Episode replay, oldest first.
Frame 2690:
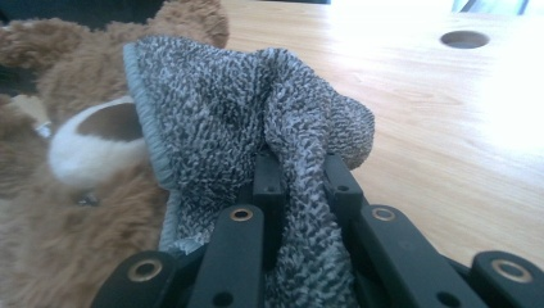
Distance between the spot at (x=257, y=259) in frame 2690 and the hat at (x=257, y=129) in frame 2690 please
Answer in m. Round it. 0.05 m
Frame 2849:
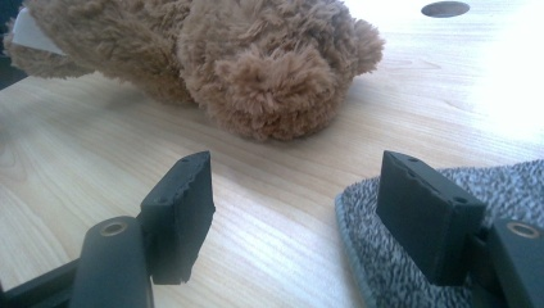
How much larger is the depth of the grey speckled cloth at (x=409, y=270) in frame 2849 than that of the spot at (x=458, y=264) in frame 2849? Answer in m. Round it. 0.03 m
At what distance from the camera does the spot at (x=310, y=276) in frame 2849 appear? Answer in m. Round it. 0.15 m
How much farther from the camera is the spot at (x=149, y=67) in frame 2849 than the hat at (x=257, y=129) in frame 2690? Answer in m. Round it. 0.13 m
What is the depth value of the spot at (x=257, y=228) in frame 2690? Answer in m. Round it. 0.07 m
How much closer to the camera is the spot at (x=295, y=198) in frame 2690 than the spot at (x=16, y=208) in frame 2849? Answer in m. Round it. 0.15 m
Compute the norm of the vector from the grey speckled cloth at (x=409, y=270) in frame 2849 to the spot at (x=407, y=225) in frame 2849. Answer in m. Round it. 0.03 m
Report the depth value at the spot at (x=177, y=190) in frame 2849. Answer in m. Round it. 0.08 m
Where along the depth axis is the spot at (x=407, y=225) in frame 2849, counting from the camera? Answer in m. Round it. 0.08 m
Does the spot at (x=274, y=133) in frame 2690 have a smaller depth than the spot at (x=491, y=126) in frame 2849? yes
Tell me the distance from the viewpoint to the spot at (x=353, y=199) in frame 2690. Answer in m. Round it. 0.08 m
